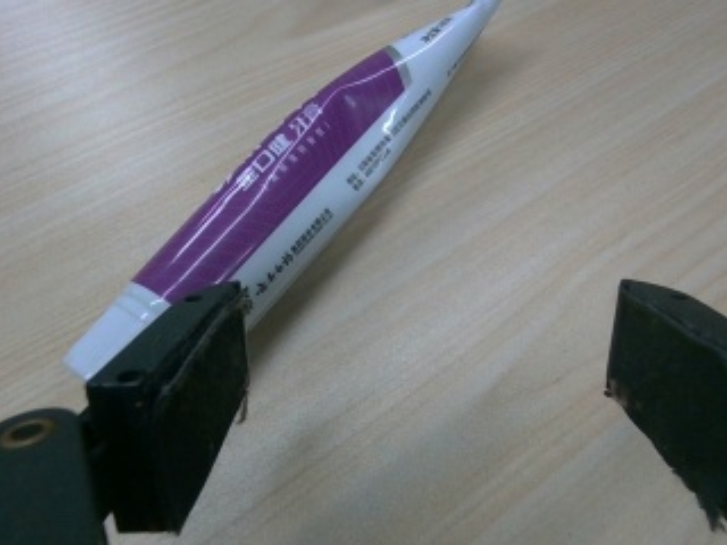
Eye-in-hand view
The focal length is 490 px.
the point at (659,235) depth value (centimetres): 15.4
sensor-to-point at (423,39) distance (centimetres): 16.5
sensor-to-point at (180,103) distance (centimetres): 19.8
the point at (564,341) z distance from camera (centimetres): 13.5
the point at (439,296) camera distance (centimetres): 14.5
viewer distance to the point at (226,103) (centimetres): 19.7
the point at (32,255) z-depth (centimetres): 15.9
